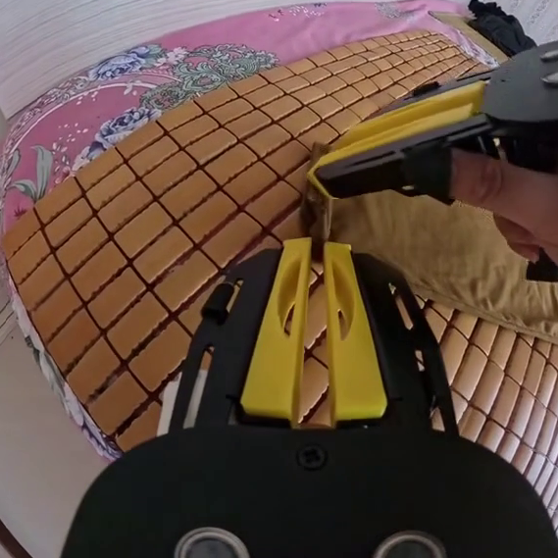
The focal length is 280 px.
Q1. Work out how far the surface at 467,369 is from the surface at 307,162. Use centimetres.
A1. ~21.7 cm.

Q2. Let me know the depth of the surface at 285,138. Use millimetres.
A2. ~221 mm.

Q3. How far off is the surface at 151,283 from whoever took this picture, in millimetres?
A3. ~169 mm.

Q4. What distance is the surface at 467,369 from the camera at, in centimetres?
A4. ~18.3 cm.

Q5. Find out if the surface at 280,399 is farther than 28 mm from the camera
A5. Yes.

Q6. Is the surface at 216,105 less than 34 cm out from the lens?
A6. Yes.

